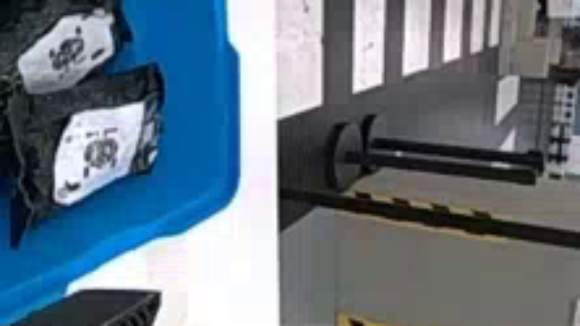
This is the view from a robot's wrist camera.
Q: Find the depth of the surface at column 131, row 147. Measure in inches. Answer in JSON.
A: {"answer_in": 15.3}
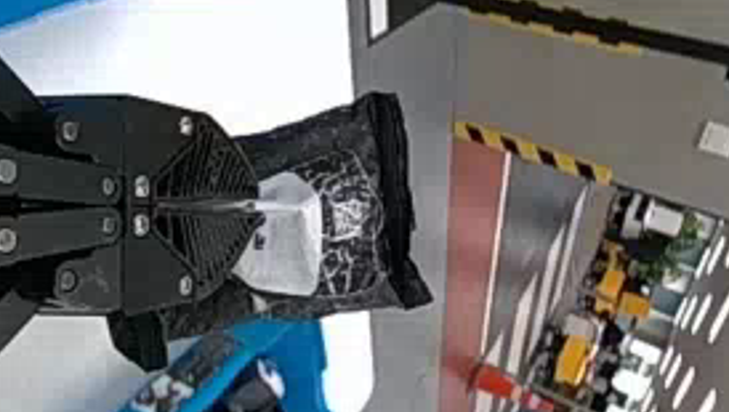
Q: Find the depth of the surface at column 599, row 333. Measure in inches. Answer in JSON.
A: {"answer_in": 330.8}
